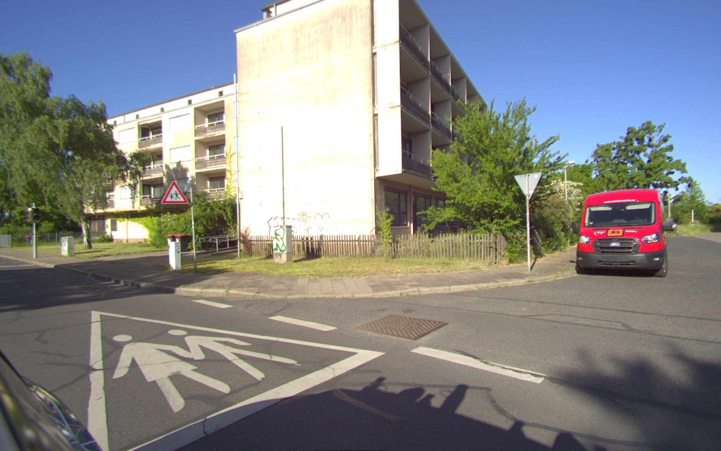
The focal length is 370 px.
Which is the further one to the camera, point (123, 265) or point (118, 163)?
point (118, 163)

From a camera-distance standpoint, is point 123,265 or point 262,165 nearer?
point 123,265

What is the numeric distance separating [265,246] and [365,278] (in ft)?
25.3

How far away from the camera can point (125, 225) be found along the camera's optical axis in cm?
4046

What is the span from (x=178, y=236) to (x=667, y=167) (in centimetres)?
4129

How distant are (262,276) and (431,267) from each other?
16.8 ft

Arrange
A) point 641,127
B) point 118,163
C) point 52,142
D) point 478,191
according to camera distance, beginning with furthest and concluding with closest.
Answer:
point 641,127 > point 118,163 > point 52,142 > point 478,191

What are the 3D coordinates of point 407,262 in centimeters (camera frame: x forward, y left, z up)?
(1269, -179, -128)

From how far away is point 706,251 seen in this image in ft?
55.5

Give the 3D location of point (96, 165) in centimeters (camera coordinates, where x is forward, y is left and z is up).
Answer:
(2350, 1620, 356)

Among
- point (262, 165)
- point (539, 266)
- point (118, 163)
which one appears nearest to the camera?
point (539, 266)

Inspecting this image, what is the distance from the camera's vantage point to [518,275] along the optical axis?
10482 mm

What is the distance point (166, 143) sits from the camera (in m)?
34.9

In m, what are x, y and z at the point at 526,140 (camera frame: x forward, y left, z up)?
(11.59, -5.30, 2.52)

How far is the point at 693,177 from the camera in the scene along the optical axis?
35001 millimetres

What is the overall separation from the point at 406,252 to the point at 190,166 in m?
25.2

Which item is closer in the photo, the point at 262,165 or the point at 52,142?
the point at 262,165

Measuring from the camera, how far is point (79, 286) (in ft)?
37.2

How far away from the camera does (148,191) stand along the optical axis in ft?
125

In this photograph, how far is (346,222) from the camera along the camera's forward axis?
57.6 ft

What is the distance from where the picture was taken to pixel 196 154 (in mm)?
33268

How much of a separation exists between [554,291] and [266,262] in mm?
10434

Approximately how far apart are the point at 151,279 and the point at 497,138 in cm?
1147
